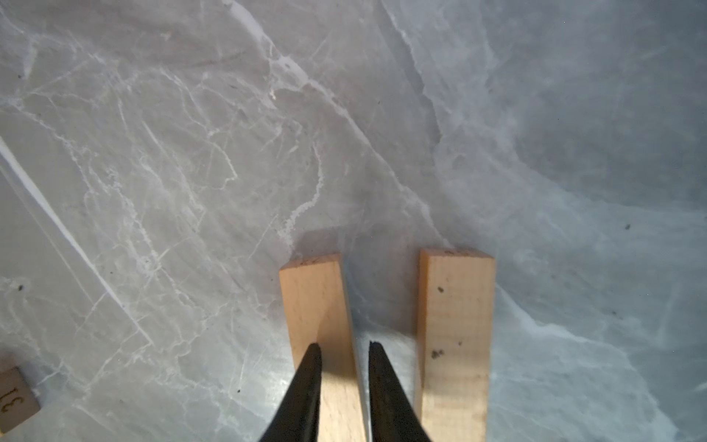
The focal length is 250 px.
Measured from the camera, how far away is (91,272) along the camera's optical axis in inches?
4.74

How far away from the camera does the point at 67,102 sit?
0.116 meters

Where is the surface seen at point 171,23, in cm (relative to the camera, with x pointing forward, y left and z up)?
(11.0, 7.7, 8.0)

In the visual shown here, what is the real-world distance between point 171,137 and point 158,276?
2.41 inches

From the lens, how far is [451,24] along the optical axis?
0.101 meters

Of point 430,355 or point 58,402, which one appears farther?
point 58,402

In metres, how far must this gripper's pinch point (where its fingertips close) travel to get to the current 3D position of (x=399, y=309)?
0.031

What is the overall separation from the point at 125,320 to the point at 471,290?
15.8 cm

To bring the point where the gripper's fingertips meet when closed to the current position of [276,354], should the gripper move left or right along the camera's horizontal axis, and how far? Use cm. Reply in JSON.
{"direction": "left", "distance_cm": 3.1}

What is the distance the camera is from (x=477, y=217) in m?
0.105

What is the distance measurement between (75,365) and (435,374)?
17.3 centimetres

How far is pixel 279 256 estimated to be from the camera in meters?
0.112

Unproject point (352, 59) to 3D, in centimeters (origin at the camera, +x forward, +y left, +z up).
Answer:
(10.5, -0.3, 6.1)

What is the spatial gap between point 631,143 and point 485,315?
0.087 metres

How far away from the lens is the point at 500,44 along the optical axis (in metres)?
0.100

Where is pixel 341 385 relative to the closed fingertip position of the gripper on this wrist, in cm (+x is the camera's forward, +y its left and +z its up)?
(0.3, 0.1, -1.3)

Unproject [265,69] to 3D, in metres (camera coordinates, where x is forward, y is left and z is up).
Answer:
(0.108, 0.035, 0.059)

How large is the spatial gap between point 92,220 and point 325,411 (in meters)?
0.135

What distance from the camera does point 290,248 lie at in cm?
11.2

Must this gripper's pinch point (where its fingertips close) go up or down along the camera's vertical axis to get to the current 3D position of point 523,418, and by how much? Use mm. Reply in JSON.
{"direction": "down", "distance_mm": 33}

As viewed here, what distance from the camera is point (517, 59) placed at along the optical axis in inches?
3.94

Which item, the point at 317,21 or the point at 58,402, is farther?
the point at 58,402

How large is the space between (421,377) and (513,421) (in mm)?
49

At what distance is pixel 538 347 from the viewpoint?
106 mm
